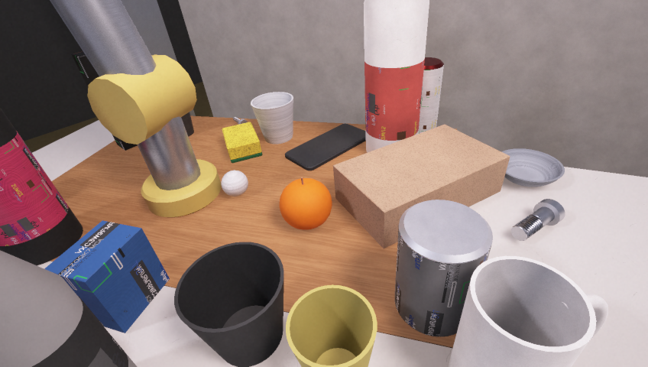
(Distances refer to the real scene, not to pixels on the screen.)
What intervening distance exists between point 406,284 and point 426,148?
0.773ft

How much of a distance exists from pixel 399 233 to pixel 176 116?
33.7cm

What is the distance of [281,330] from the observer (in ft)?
1.046

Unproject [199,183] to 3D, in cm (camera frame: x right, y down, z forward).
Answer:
(-18.3, -0.1, 49.7)

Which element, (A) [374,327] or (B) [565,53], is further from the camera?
(B) [565,53]

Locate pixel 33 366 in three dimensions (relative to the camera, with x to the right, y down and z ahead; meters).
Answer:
(-0.178, 0.112, 0.207)

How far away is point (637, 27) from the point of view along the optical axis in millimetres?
630

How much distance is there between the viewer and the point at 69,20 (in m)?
0.367

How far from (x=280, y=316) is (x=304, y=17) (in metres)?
0.791

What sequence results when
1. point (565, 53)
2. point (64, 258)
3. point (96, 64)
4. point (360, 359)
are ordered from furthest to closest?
point (565, 53), point (96, 64), point (64, 258), point (360, 359)

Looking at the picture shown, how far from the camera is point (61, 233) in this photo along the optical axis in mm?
446

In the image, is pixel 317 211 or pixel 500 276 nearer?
pixel 500 276

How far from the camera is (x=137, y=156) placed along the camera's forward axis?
2.150 feet

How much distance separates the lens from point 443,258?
25.4 cm

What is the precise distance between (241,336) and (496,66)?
773 mm

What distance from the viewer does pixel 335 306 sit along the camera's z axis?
0.943 ft

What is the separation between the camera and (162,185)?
48.6cm
